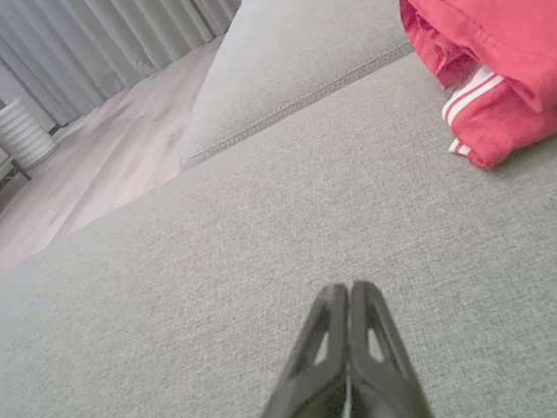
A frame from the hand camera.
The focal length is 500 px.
Q1. Let me know the depth of pixel (542, 49). (Unit: centimeters) Return JSON.
A1. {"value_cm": 21.9}

Q2. What's the distance to pixel (129, 22) from the camera position? (Unit: centimeters) Return JSON.
A2. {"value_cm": 378.2}

Q3. What depth does the camera see pixel (87, 141) at? (Unit: centimeters) Return JSON.
A3. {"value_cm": 312.6}

Q4. i need the depth for pixel (137, 83)
(Unit: centimeters) Return JSON.
A4. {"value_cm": 398.3}

Q5. Distance of pixel (309, 277) from the lens? (Unit: centimeters) Return JSON.
A5. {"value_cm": 24.1}

Q6. How far away does pixel (224, 76) sit from the point where this was shot? (Unit: centimeters) Return JSON.
A6. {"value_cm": 79.9}

